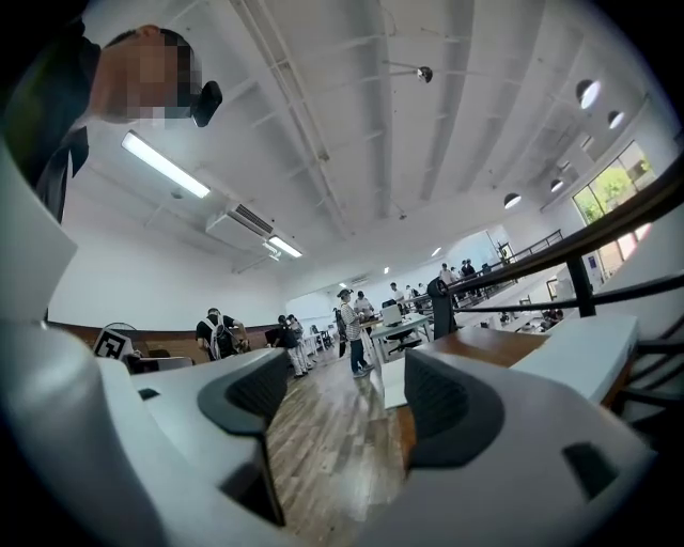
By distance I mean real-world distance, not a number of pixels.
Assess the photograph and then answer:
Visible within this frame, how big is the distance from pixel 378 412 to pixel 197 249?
4.126 meters

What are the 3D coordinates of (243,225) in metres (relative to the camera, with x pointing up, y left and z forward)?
(0.733, 1.532, 2.246)

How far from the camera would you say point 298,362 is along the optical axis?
3.274 meters

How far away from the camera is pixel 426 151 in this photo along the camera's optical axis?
9.069 ft

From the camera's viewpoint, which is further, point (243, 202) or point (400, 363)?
point (243, 202)

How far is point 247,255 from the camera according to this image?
12.273 ft

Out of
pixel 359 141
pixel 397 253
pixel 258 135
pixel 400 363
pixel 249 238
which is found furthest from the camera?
pixel 397 253

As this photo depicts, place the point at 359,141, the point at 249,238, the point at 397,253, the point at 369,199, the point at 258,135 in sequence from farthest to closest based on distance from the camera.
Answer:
the point at 397,253 → the point at 369,199 → the point at 249,238 → the point at 359,141 → the point at 258,135

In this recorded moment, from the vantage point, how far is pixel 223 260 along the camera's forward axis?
3315mm

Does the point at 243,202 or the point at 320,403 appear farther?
the point at 243,202

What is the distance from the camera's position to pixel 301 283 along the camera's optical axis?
4.944m

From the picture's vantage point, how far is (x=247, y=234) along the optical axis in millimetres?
2469

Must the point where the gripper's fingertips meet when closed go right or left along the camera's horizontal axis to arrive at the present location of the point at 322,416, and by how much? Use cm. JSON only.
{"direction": "left", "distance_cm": 20.5}

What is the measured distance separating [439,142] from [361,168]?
186.7cm

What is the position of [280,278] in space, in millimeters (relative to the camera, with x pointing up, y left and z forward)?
(-186, 1990, 5107)

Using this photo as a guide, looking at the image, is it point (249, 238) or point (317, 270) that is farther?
point (317, 270)

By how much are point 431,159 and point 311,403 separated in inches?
204.81

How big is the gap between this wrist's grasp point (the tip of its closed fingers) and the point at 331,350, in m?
5.877

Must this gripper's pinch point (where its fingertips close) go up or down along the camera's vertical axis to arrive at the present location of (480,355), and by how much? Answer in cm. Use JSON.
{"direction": "down", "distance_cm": 27.6}

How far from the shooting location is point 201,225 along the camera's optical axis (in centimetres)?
236.7

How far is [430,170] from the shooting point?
10.895 ft

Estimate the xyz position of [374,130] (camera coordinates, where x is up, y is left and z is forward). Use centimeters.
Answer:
(235.6, -55.7, 213.5)

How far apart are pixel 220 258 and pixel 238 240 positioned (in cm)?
124.3

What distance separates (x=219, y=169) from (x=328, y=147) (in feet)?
5.624

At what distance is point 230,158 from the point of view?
172.6 centimetres

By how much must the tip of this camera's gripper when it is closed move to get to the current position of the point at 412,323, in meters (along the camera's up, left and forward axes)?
(-0.575, -0.888, 1.750)

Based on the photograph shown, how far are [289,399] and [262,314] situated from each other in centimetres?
235.6
